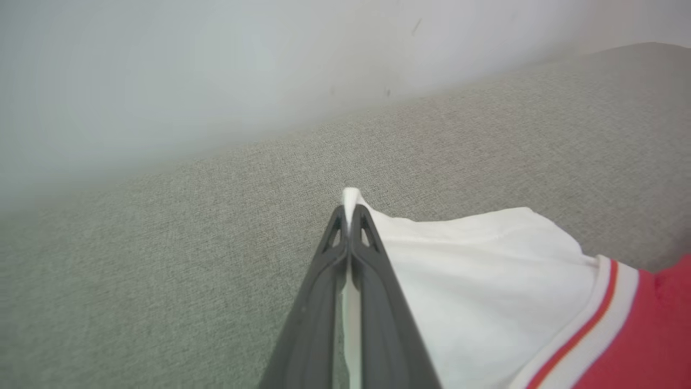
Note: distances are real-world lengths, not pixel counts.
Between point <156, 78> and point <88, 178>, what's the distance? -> Around 14.4 centimetres.
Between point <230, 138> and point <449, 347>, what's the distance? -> Around 31.0 centimetres.
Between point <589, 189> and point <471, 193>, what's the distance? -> Around 8.4 centimetres.
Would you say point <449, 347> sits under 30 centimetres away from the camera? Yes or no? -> Yes.
